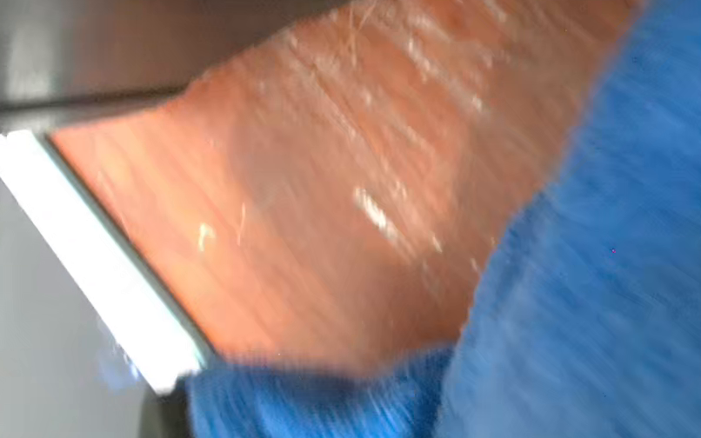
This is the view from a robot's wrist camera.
Which is farther from the spot the photo was taken from, the spot at (142, 332) or the spot at (397, 63)?
Answer:
The spot at (142, 332)
Check: the spot at (105, 279) nearer than 11 centimeters to camera? True or false?
Answer:
False
Depth of the spot at (199, 168) from the viewer?
Answer:
18.2 centimeters
The spot at (106, 125) or the spot at (34, 177): which one is farther away from the camera?
Answer:
The spot at (34, 177)
